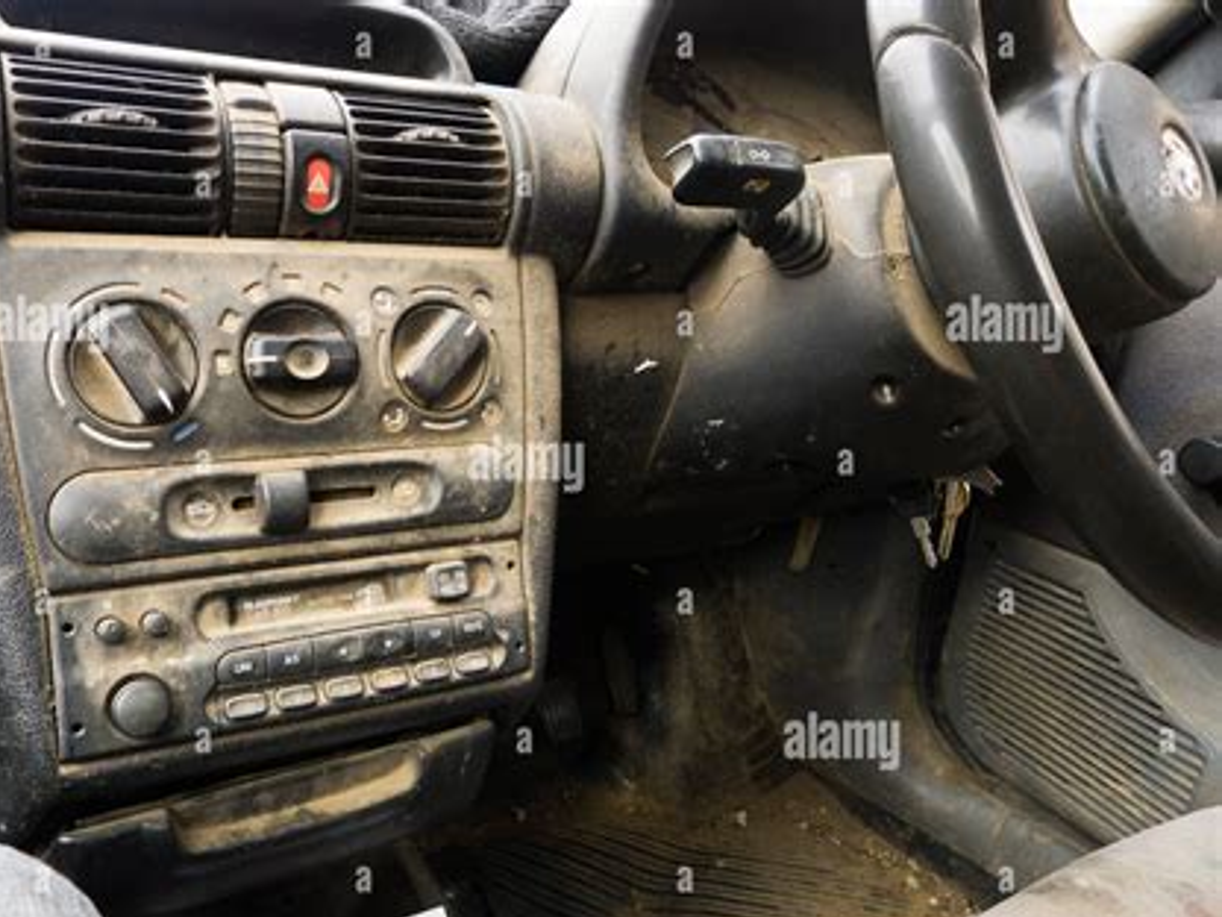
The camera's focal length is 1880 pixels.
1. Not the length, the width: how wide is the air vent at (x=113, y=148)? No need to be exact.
0.09 m
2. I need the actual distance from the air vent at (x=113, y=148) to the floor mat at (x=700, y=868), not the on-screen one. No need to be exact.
0.62 m
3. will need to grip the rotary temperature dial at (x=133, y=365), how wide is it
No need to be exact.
0.05 m
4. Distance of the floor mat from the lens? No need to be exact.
1.18 m
